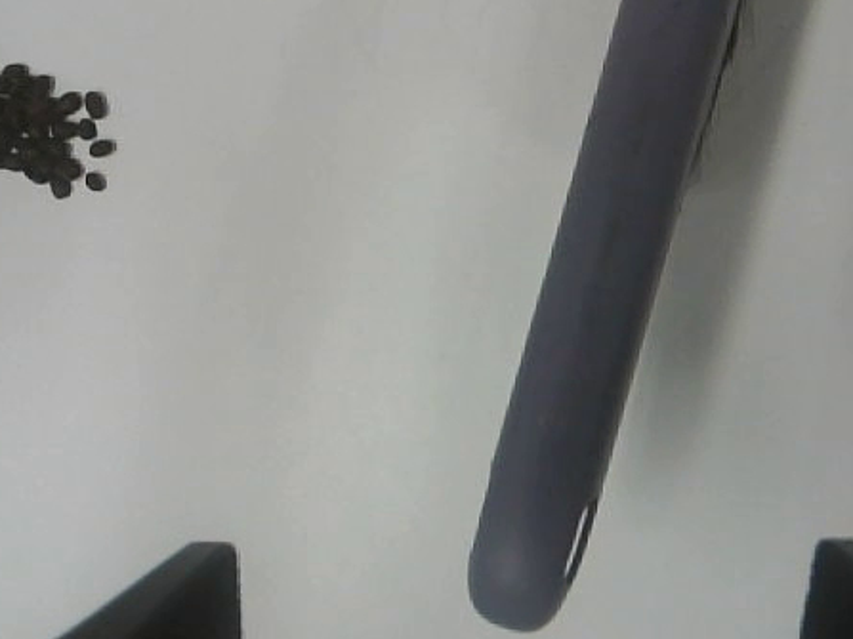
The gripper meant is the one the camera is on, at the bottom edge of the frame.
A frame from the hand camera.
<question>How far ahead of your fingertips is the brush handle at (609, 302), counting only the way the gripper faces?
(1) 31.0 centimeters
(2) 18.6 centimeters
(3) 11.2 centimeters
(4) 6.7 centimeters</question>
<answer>(3)</answer>
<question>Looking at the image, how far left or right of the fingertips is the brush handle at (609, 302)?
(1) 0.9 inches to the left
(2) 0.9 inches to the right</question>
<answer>(2)</answer>
